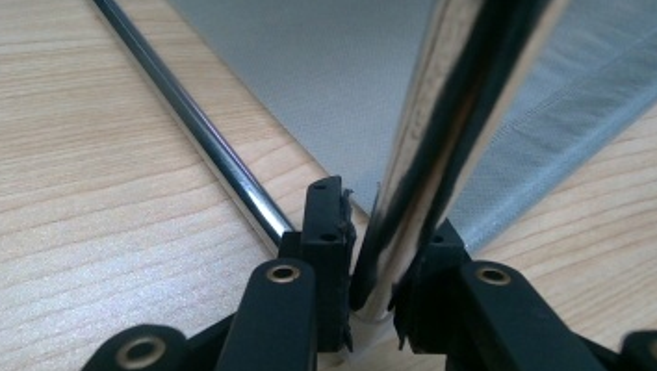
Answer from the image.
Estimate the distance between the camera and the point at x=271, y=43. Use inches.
7.1
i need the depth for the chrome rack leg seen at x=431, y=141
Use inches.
2.0
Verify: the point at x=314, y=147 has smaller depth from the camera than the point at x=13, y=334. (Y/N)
N
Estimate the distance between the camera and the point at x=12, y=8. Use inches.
7.0
